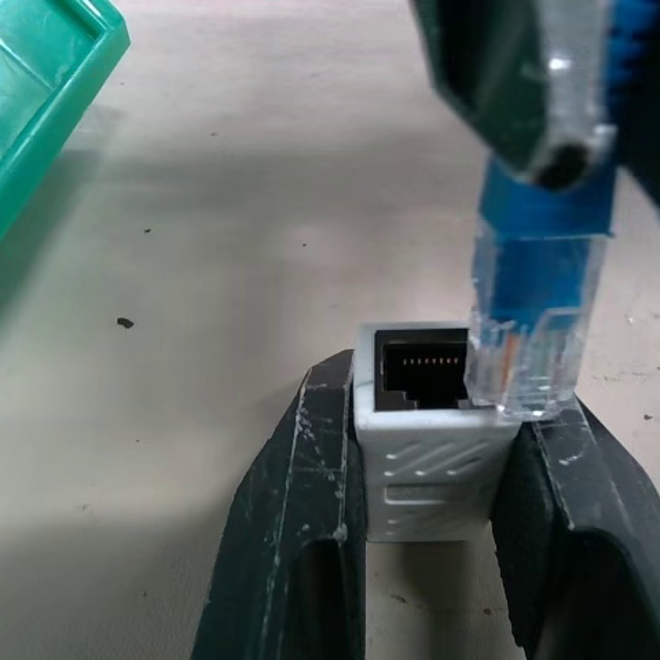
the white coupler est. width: 2.0 cm
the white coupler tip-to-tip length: 3.4 cm
